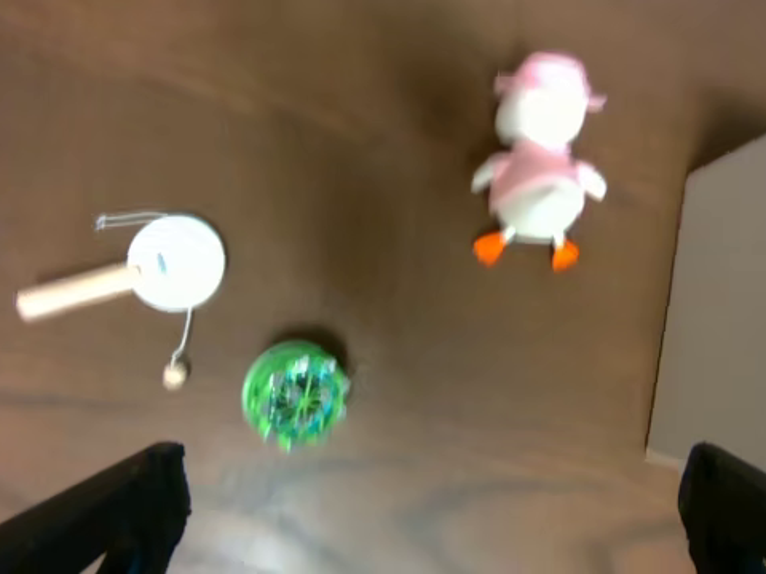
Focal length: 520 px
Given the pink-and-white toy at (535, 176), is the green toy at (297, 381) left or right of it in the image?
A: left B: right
A
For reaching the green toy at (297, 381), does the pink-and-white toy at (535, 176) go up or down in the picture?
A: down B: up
A
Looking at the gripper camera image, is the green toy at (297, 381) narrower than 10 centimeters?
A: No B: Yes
B
